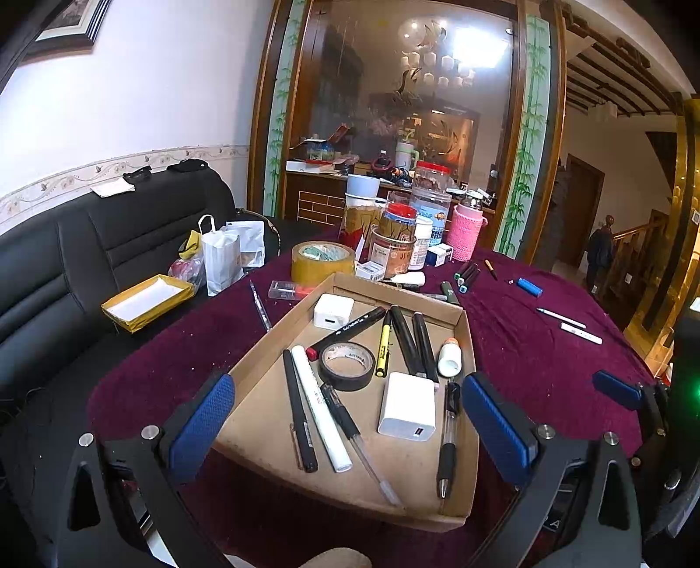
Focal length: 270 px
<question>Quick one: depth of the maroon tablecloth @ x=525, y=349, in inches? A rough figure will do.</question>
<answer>14 in</answer>
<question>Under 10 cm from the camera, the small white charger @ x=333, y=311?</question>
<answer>Nope</answer>
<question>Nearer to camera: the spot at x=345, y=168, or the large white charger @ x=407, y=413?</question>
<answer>The large white charger @ x=407, y=413</answer>
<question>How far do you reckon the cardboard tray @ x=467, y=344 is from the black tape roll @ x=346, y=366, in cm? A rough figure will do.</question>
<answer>15 cm</answer>
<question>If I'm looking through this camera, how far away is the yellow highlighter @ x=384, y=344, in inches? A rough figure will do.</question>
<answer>12 in</answer>
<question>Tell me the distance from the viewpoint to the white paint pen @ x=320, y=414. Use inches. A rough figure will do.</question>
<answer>8 in</answer>
